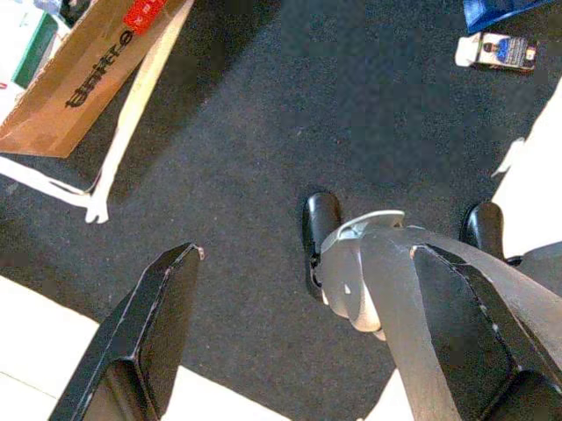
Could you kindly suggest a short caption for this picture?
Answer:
Gripper's view of a cluttered dark floor
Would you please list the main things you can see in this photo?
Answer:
Cardboard box, small carton, blue item, white strap, grey-sleeved arm, dark gripper fingers, dark floor
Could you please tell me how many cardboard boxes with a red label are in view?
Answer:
One
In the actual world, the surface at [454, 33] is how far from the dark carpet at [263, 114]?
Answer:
34.8 centimetres.
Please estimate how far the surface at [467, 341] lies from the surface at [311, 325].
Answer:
59.7 centimetres.
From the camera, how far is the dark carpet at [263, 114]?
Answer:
61.2 centimetres.
